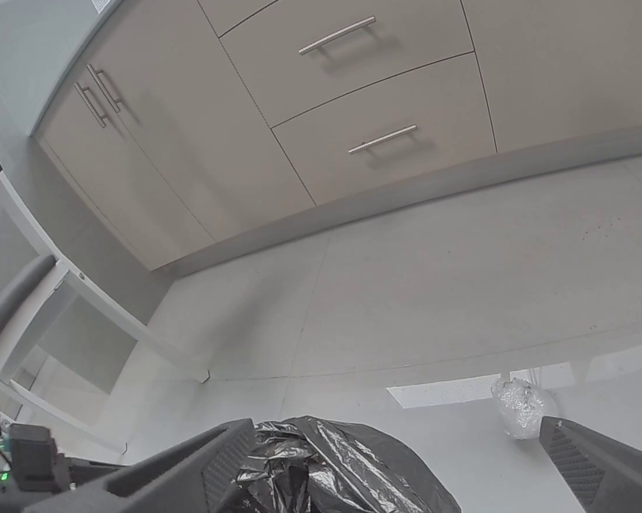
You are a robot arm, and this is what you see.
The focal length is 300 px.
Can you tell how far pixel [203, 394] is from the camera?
663 mm.
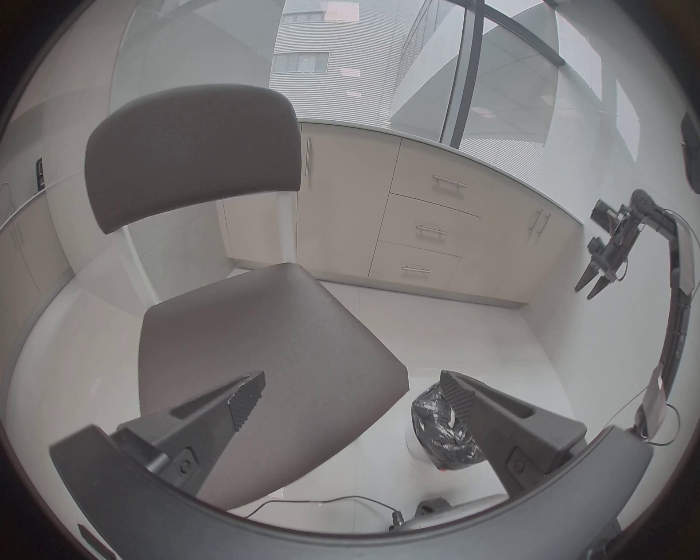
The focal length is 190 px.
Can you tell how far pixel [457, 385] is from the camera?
68 mm.
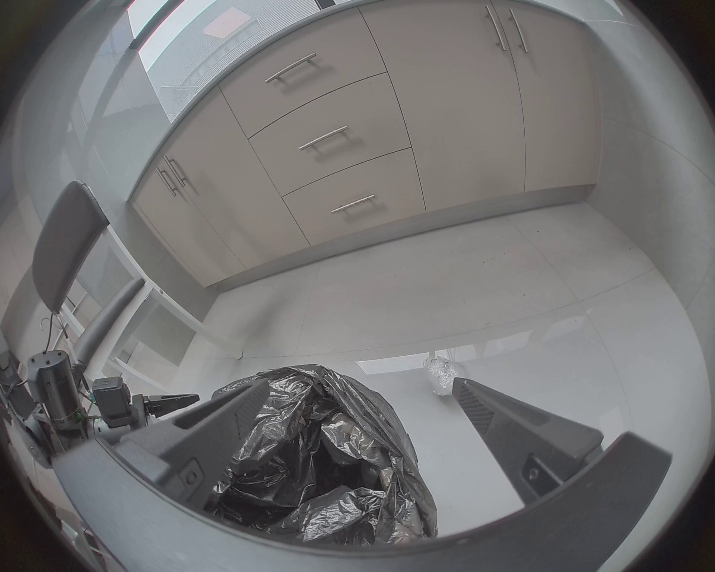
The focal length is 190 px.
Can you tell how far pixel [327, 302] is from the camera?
664 mm.
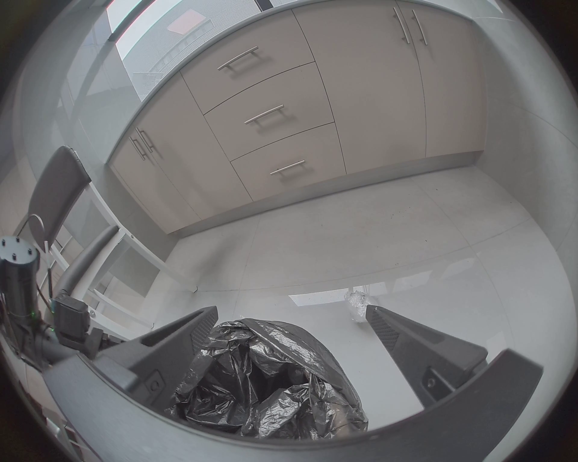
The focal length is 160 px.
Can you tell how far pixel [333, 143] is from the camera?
538 mm.
